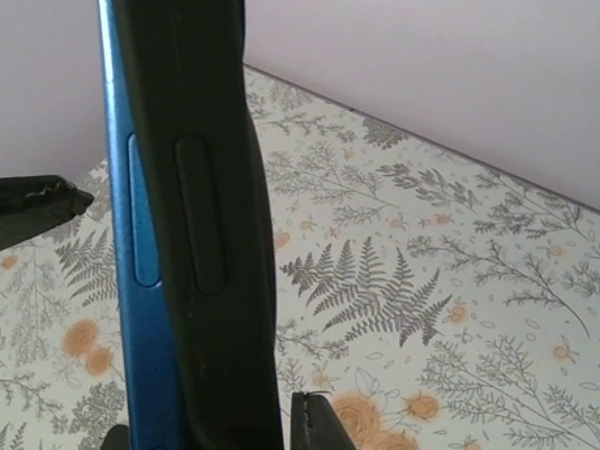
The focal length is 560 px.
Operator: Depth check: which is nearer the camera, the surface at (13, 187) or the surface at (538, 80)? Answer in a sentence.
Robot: The nearer one is the surface at (13, 187).
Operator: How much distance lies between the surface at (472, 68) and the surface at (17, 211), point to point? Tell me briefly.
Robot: Best guess: 431 millimetres.
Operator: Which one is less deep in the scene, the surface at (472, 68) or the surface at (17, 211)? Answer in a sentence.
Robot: The surface at (17, 211) is nearer the lens.
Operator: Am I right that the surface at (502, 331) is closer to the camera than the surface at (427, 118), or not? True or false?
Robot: True.
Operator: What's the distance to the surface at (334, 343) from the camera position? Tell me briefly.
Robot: 471 millimetres or so.
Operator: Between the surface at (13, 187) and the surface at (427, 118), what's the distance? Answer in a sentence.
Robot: That's roughly 501 millimetres.
